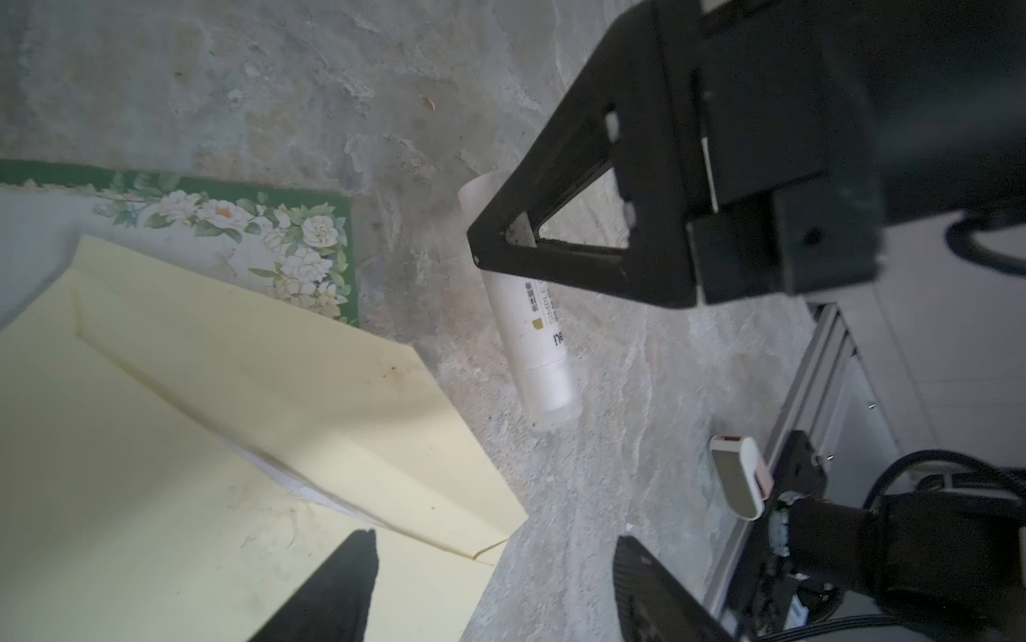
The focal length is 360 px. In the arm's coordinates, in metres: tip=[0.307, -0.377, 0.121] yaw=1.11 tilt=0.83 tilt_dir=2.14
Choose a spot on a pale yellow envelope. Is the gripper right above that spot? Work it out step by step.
Pale yellow envelope: pixel (158, 542)
Where the gripper would land: (393, 492)
Error right in the picture ≈ -0.088 m
Error up in the picture ≈ -0.010 m
Picture right, in the arm's axes = (cos(yaw), sin(yaw)) = (cos(1.11), sin(1.11)) = (0.445, 0.896)
Picture up, in the arm's axes = (-sin(yaw), cos(yaw)) = (-0.896, 0.445)
Move = error right × picture right + error up × picture up = -0.088 × (0.445, 0.896) + (-0.010) × (-0.896, 0.445) = (-0.030, -0.083) m
Goal = tip + move = (0.307, -0.377) + (-0.030, -0.083) = (0.277, -0.460) m
Distance to move = √((-0.030)² + (-0.083)²) = 0.088 m
Lined up (within 0.02 m)? 0.088 ≥ 0.02, so no
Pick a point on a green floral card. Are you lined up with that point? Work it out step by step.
Green floral card: pixel (265, 239)
Where the gripper would land: (393, 492)
Error right in the picture ≈ -0.066 m
Error up in the picture ≈ 0.109 m
Picture right, in the arm's axes = (cos(yaw), sin(yaw)) = (cos(1.11), sin(1.11)) = (0.445, 0.896)
Picture up, in the arm's axes = (-sin(yaw), cos(yaw)) = (-0.896, 0.445)
Move = error right × picture right + error up × picture up = -0.066 × (0.445, 0.896) + 0.109 × (-0.896, 0.445) = (-0.127, -0.011) m
Goal = tip + move = (0.307, -0.377) + (-0.127, -0.011) = (0.180, -0.388) m
Distance to move = √((-0.127)² + (-0.011)²) = 0.127 m
Lined up (within 0.02 m)? 0.127 ≥ 0.02, so no
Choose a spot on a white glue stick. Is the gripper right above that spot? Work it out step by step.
White glue stick: pixel (518, 297)
Where the gripper would land: (393, 492)
Error right in the picture ≈ 0.025 m
Error up in the picture ≈ 0.076 m
Picture right, in the arm's axes = (cos(yaw), sin(yaw)) = (cos(1.11), sin(1.11)) = (0.445, 0.896)
Picture up, in the arm's axes = (-sin(yaw), cos(yaw)) = (-0.896, 0.445)
Move = error right × picture right + error up × picture up = 0.025 × (0.445, 0.896) + 0.076 × (-0.896, 0.445) = (-0.057, 0.056) m
Goal = tip + move = (0.307, -0.377) + (-0.057, 0.056) = (0.250, -0.321) m
Distance to move = √((-0.057)² + 0.056²) = 0.080 m
Lined up (within 0.02 m)? 0.080 ≥ 0.02, so no
